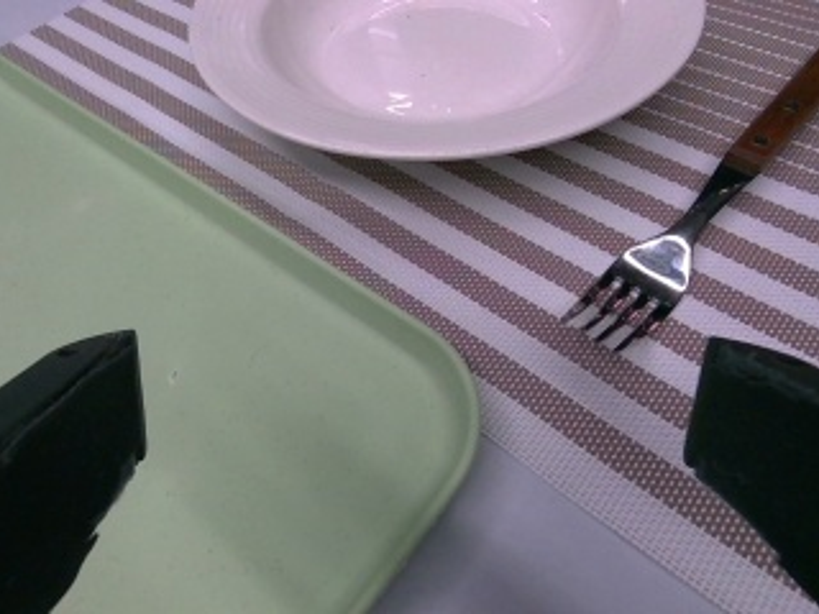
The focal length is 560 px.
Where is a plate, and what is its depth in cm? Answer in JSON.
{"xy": [431, 65], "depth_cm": 25.0}
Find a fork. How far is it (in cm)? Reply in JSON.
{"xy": [699, 218], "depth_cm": 19.2}
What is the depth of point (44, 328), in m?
0.20
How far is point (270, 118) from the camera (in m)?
0.20
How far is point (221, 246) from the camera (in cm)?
20.8
